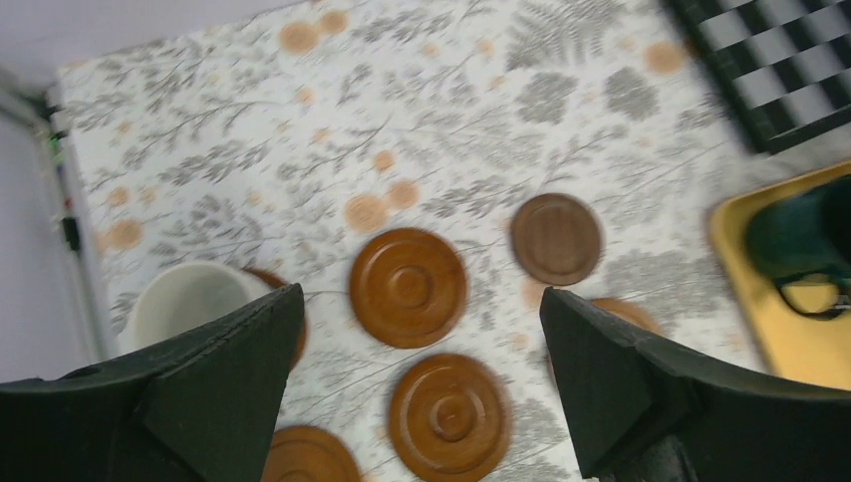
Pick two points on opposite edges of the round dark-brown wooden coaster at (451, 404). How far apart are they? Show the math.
True size ~ 10.5 cm
Edge pixels: (389, 417), (511, 417)
Size in pixels = 511 - 389 = 122 px
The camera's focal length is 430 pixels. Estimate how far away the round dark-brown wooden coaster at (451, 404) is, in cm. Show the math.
Depth = focal length * true size / size in pixels = 430 * 10.5 / 122 = 37.0 cm
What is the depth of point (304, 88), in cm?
43.4
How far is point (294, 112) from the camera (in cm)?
42.8
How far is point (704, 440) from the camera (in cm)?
6.5
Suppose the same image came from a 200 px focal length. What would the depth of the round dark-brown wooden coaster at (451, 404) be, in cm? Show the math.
Depth = focal length * true size / size in pixels = 200 * 10.5 / 122 = 17.2 cm
